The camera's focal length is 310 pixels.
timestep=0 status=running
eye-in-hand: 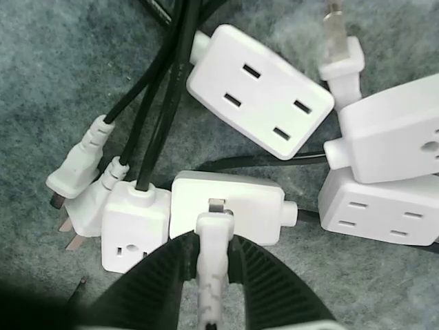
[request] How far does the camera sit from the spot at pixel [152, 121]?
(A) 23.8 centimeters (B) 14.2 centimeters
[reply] B
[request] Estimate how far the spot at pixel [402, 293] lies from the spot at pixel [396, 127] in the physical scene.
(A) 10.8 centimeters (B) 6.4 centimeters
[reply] A
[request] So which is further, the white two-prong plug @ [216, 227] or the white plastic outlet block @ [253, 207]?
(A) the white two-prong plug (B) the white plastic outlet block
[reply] B
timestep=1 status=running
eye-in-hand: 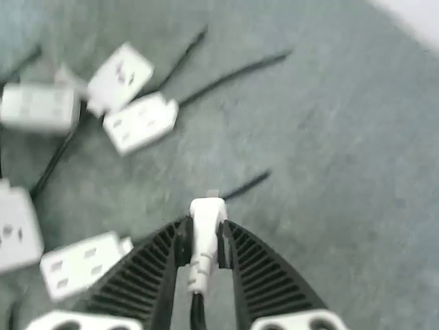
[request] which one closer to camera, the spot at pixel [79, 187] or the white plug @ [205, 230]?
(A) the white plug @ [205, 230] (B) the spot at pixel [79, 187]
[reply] A
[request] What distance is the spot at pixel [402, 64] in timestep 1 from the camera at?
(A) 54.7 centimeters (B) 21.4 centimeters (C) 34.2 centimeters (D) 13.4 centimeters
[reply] C
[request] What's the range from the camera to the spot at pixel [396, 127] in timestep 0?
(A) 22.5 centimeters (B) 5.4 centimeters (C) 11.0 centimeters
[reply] C
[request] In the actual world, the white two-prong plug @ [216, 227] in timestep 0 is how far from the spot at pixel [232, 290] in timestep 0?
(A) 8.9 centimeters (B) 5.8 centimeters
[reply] A
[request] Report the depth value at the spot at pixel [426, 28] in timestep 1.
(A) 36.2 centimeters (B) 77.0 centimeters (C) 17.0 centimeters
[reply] A
